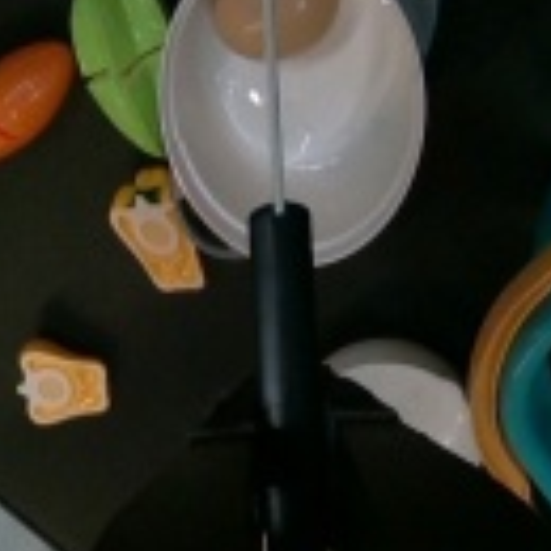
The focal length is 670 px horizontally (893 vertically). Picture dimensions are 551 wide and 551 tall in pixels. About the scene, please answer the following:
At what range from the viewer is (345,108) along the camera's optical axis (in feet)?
1.14

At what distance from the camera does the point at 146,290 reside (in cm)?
41.6

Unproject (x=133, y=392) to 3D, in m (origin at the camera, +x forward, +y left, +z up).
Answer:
(0.453, 0.098, -0.060)

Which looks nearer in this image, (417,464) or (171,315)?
(417,464)

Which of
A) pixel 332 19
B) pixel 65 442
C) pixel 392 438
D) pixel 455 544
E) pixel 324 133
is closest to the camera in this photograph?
pixel 455 544

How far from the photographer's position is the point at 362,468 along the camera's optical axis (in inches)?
3.85

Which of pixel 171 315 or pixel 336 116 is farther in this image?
pixel 171 315

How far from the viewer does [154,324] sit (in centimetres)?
42.5

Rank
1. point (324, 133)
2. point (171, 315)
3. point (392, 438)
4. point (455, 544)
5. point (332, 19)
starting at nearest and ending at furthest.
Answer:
point (455, 544)
point (392, 438)
point (332, 19)
point (324, 133)
point (171, 315)

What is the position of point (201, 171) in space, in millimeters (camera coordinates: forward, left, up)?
(325, 36, 37)

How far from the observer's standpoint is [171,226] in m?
0.37

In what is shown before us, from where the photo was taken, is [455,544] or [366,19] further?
[366,19]

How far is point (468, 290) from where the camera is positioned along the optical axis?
0.38m

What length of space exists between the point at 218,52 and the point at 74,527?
33.5cm

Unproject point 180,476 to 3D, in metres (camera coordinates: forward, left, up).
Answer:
(0.097, 0.014, -0.022)

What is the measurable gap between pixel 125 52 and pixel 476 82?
17.0 cm

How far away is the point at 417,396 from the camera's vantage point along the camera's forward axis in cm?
39.8

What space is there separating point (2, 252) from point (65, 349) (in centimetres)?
6.4

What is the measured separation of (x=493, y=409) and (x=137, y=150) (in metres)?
0.22

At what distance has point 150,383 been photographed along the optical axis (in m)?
0.45

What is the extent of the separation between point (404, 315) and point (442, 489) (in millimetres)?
310

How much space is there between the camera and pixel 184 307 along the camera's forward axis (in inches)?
16.41

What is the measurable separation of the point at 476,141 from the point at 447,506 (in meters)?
0.28
